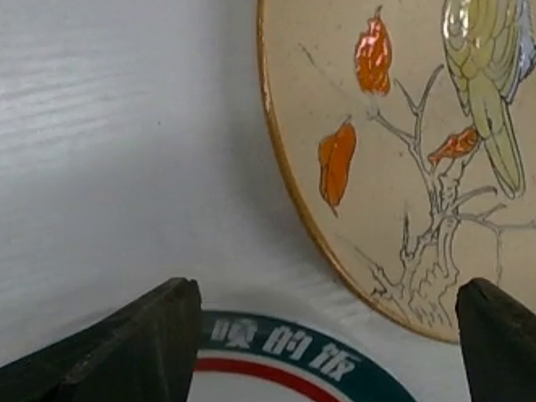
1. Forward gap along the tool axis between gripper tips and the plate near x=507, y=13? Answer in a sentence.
The approach-axis offset between the TCP and the plate near x=507, y=13 is 121mm.
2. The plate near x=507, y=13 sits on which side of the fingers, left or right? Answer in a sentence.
With the gripper as reference, the plate near x=507, y=13 sits to the right.
